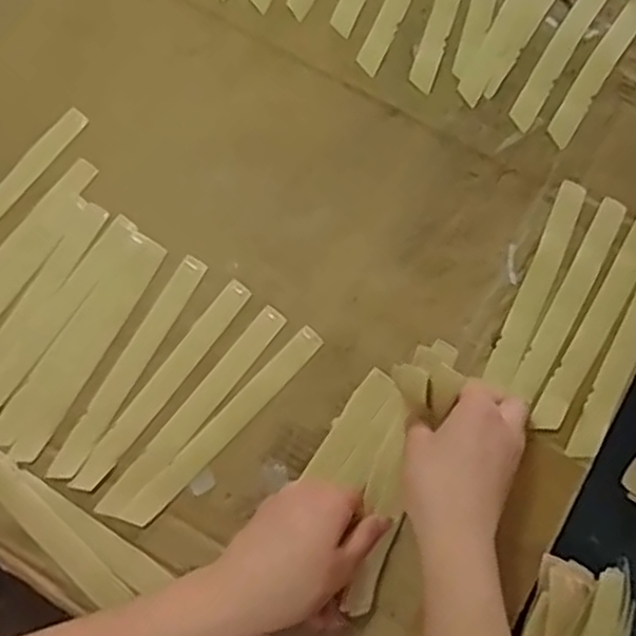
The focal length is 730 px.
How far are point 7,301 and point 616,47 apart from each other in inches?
19.65

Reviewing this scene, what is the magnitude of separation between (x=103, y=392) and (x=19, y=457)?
0.069 meters

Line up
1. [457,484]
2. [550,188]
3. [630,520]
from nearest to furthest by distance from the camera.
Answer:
[457,484] < [630,520] < [550,188]

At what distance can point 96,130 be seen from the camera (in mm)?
565

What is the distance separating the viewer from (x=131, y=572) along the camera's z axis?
1.608ft

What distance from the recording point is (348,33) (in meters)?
0.571

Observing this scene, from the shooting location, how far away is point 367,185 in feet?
1.800

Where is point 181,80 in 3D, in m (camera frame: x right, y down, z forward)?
(-0.107, -0.187, 0.573)

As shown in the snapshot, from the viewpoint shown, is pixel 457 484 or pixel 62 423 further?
pixel 62 423

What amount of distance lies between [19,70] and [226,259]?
229mm

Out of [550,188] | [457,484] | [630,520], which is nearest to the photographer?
[457,484]

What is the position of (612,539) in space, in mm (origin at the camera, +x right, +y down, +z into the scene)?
(195, 146, 486)

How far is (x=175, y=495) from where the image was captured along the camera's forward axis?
501 mm

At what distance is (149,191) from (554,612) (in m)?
0.404

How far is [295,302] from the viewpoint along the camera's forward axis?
0.530m

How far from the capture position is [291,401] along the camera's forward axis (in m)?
0.515

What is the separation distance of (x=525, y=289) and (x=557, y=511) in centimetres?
15.3

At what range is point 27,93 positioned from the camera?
1.870 feet

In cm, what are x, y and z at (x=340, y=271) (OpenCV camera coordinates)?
(1.6, -3.4, 53.3)

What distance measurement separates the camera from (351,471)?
0.499 meters

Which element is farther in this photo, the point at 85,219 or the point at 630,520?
the point at 85,219

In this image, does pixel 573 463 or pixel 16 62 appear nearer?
pixel 573 463

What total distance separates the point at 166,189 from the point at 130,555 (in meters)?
0.261
